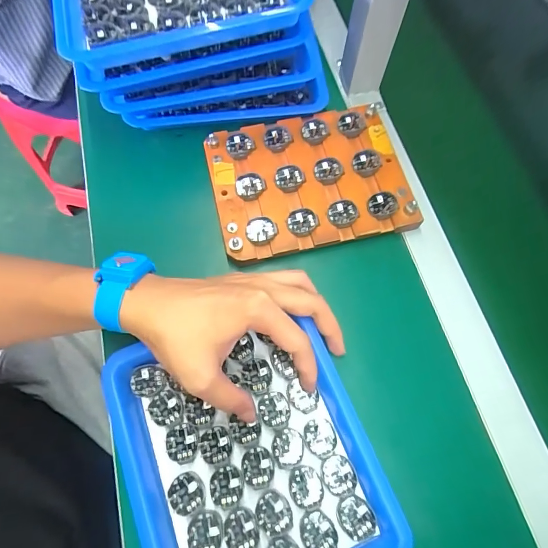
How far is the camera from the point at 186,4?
1.099 feet

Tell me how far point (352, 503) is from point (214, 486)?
0.336 feet

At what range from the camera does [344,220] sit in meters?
0.351

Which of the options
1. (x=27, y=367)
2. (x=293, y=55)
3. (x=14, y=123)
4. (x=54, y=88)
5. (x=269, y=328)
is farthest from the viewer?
(x=14, y=123)

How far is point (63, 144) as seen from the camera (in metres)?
1.301

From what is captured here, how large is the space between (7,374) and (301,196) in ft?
1.169

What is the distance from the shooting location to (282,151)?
1.262 ft

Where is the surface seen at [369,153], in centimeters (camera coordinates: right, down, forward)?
(9.4, -12.0, 37.0)

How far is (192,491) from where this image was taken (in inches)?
10.89

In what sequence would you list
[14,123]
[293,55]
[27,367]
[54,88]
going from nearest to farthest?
[293,55] → [27,367] → [54,88] → [14,123]

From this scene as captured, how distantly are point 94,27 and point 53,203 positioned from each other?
1.134 metres

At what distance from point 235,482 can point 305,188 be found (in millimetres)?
261

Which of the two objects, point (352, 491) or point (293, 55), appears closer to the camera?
point (352, 491)

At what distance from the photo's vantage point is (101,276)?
0.268 meters

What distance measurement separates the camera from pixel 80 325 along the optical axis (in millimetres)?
287

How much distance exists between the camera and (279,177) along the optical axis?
0.366 meters

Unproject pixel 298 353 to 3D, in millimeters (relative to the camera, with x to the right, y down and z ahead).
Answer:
(18, 59, 274)

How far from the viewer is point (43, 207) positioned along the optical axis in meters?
1.298

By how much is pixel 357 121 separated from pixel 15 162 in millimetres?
1401

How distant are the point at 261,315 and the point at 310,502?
145 mm

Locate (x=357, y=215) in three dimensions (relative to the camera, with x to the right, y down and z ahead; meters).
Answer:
(0.079, -0.055, 0.353)

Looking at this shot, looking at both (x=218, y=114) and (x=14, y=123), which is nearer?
(x=218, y=114)

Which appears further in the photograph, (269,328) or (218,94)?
(218,94)
